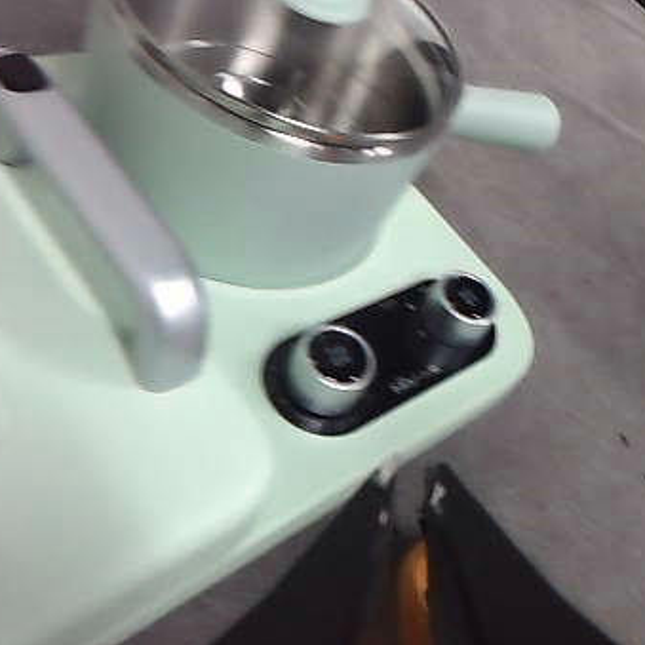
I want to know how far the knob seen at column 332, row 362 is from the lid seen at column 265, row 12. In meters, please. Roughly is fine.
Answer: Just about 0.15 m.
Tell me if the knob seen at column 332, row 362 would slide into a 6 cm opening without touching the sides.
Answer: yes
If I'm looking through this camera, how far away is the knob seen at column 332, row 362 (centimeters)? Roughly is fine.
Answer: Approximately 35 cm.
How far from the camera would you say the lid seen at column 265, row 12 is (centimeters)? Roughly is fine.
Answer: 36 cm.
